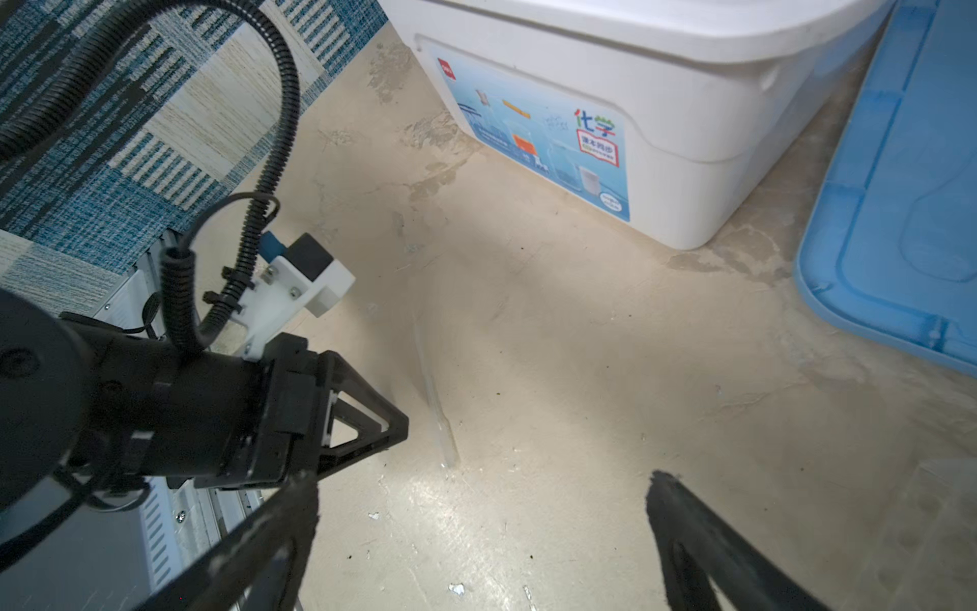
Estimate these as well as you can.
With the gripper as reference, the white bin near (649,103) sits to the right.
Getting the fingertips onto the blue lid near (887,257) requires moving 24.0 cm right, 1.8 cm up and 12.7 cm forward.
In the camera picture, the vertical way to aim at the white bin near (649,103) is up.
